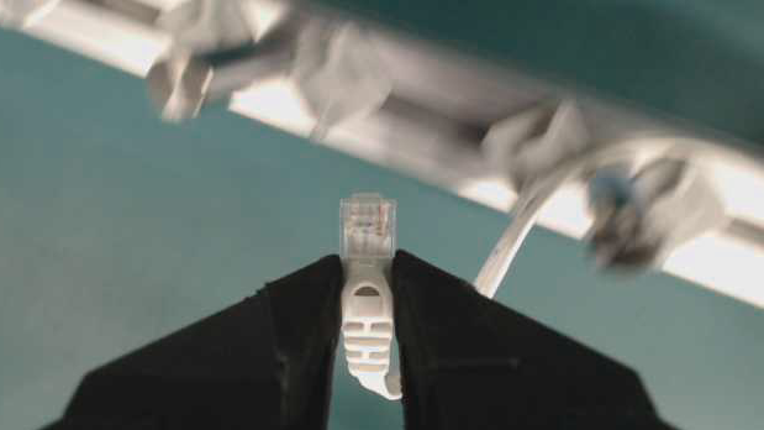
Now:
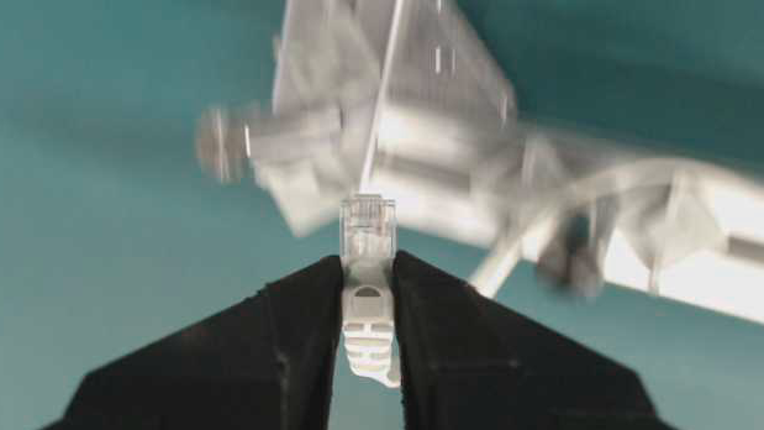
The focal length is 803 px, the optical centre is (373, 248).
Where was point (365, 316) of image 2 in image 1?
moved
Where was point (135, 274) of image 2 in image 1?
out of view
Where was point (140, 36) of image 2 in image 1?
out of view
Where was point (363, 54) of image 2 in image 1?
out of view
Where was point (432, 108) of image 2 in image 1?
out of view
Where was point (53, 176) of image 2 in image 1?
out of view
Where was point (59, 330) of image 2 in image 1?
out of view
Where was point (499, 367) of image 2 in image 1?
on the gripper
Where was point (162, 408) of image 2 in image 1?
on the gripper
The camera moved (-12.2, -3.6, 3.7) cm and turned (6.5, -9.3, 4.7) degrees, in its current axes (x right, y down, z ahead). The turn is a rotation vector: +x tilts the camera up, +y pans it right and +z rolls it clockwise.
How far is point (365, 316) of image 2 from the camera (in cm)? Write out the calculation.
Match in image 1: it moved, so can't triangulate
Depth ~ 15.5 cm
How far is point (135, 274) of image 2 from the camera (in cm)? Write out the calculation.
Match in image 1: out of view, so can't triangulate
Depth ~ 27.1 cm
